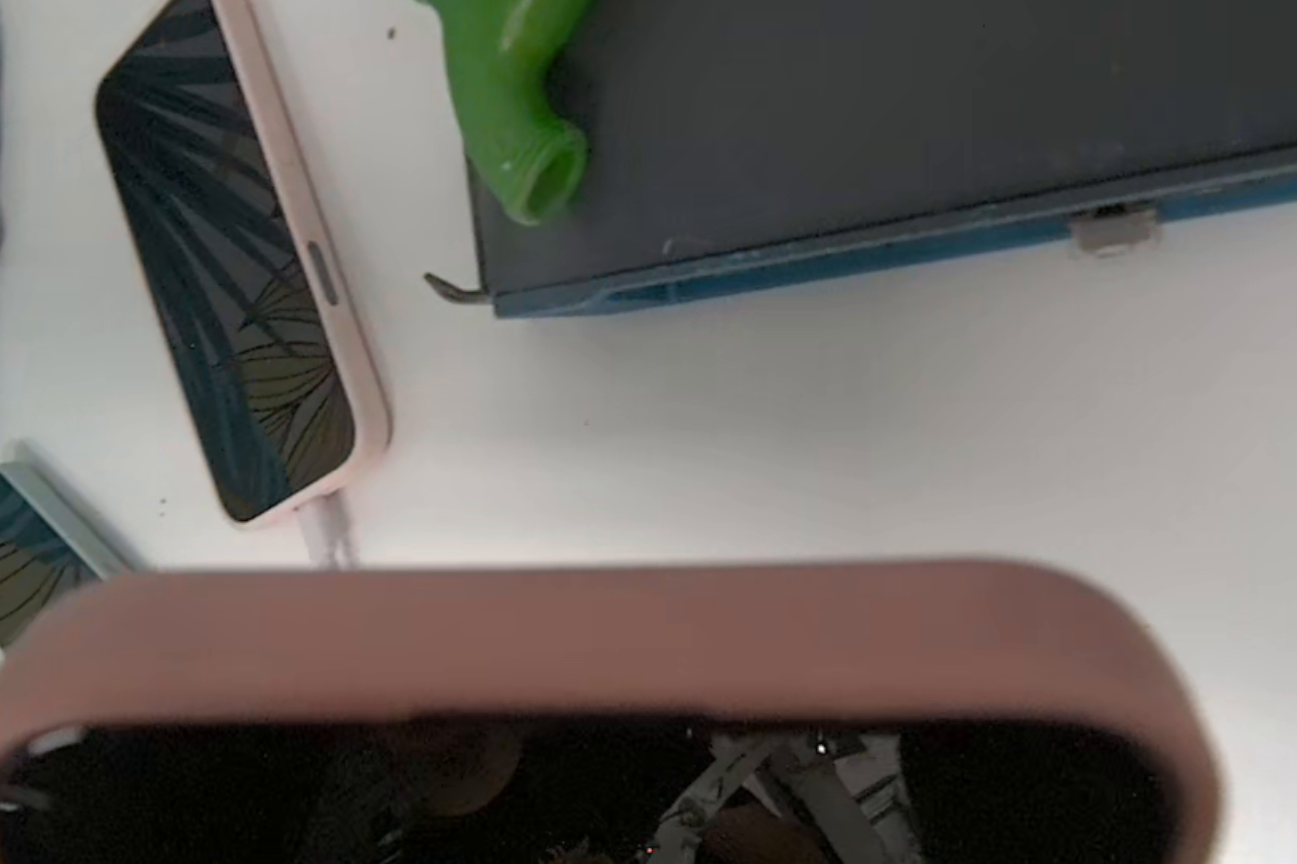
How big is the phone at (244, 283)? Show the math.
True size ≈ 14.9 cm
Endpoints: (154, 20), (316, 493)
Apparent size = √((316 − 154)² + (493 − 20)²) = 500 px
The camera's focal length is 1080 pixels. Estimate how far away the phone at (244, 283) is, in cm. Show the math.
Depth = focal length × true size / apparent size = 1080 × 14.9 / 500 = 32.2 cm
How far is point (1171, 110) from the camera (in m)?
0.160
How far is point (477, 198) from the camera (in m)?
0.233
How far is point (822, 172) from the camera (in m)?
0.190
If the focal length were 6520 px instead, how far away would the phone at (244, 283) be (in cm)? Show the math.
Depth = focal length × true size / apparent size = 6520 × 14.9 / 500 = 194.3 cm
